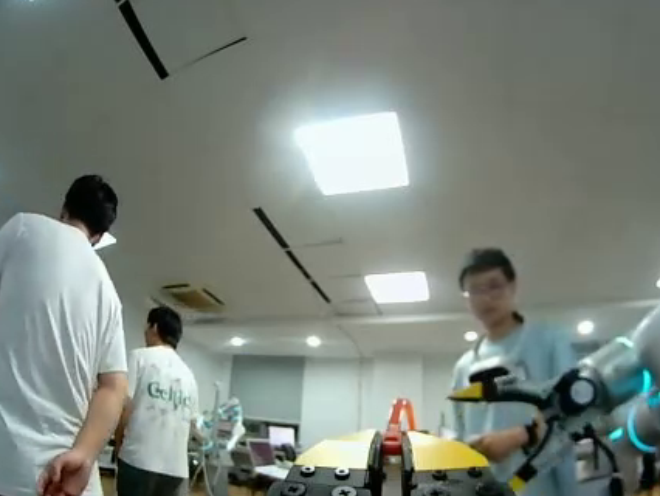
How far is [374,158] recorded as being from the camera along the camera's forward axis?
1925mm

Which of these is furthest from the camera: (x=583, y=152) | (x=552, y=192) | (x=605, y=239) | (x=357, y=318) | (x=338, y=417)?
(x=338, y=417)

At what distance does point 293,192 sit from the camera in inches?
91.91

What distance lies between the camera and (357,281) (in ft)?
10.987

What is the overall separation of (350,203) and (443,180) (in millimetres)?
682

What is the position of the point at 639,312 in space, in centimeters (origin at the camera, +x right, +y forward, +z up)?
(432.9, 305.4, -77.7)

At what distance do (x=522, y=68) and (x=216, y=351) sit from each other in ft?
19.797

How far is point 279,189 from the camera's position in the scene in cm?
231.0

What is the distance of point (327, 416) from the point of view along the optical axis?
15.888ft

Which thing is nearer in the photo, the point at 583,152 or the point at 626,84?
the point at 626,84

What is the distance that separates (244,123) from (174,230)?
1.445 meters

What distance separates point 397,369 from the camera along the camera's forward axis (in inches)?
190.06

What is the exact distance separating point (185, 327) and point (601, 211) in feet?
18.118

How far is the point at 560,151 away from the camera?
1.628 metres

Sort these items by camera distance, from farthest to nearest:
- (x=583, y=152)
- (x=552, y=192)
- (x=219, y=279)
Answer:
(x=219, y=279) > (x=552, y=192) > (x=583, y=152)

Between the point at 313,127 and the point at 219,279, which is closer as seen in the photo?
the point at 313,127

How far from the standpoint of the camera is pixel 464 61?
134.0cm

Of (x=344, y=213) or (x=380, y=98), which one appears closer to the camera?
(x=380, y=98)

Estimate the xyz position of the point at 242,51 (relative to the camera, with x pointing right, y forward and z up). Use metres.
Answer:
(-0.494, 1.436, 1.007)

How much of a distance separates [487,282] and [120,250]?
3654mm

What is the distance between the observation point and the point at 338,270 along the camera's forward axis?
3198mm

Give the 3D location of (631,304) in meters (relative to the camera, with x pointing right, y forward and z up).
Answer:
(3.952, 2.951, -0.628)

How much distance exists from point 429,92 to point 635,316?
4582 millimetres
